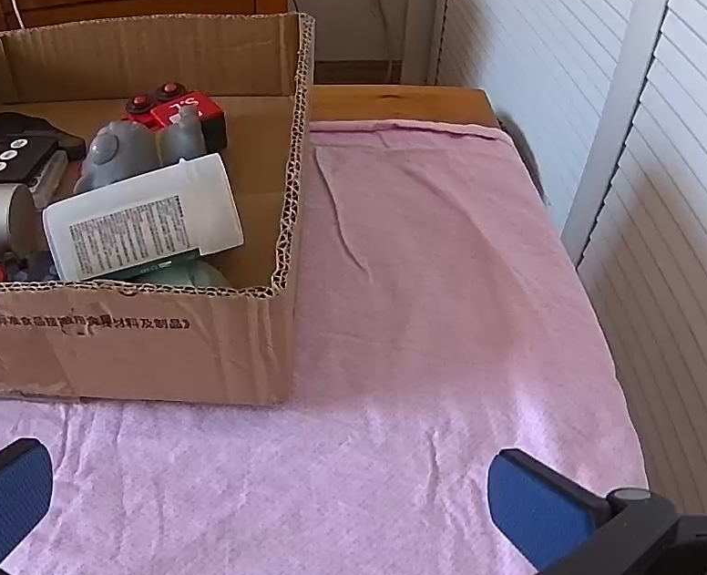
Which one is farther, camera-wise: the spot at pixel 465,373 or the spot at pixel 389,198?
the spot at pixel 389,198
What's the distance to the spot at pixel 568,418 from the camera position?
30.2 centimetres
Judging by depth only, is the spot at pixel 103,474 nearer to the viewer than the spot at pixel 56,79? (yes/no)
yes
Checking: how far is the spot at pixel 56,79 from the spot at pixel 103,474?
29.6 centimetres
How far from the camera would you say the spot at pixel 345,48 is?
141.8 centimetres
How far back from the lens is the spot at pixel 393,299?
35.1 centimetres
